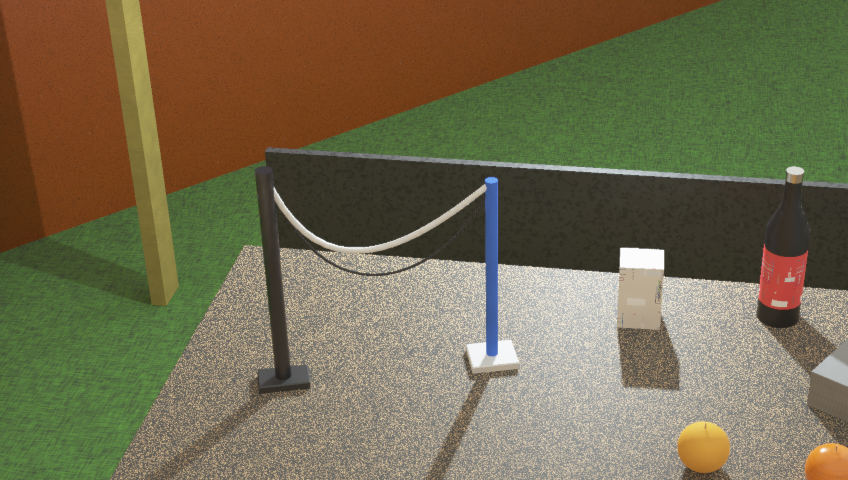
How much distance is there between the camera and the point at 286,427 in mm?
2328

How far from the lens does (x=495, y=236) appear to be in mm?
2336

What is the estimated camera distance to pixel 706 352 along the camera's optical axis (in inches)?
97.51

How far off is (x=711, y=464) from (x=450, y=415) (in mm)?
440

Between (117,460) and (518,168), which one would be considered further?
(117,460)

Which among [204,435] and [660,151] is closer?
[204,435]

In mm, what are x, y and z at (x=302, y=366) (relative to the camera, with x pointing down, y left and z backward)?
(220, 212, -2449)

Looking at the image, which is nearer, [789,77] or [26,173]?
[26,173]

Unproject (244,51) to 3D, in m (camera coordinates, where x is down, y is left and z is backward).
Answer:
(-0.642, 0.611, -4.785)

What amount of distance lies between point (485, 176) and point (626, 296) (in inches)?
20.05

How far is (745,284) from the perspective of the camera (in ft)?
8.735

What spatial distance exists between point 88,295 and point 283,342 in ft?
6.766

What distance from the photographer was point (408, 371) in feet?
8.048

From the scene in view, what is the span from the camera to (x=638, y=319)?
2535mm

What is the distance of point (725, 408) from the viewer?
2338 millimetres

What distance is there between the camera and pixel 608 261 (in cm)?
295.0

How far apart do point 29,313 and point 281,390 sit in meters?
2.029

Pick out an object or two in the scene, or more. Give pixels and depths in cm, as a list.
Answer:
- bottle (784, 257): 246.0 cm
